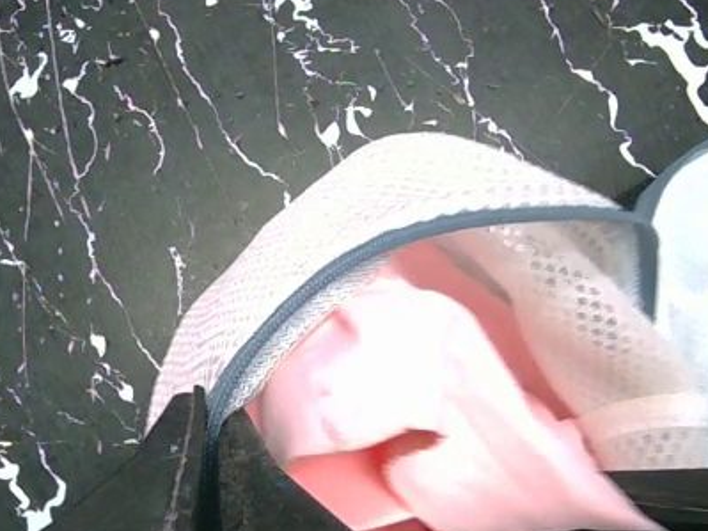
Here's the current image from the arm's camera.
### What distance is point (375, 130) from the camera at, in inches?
About 12.5 inches.

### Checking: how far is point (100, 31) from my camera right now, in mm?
About 306 millimetres.

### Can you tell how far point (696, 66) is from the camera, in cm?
About 34.1 centimetres.

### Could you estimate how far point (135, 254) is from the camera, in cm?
About 29.6 centimetres.

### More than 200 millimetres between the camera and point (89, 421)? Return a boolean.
True

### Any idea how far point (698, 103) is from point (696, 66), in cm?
About 1.5 centimetres.

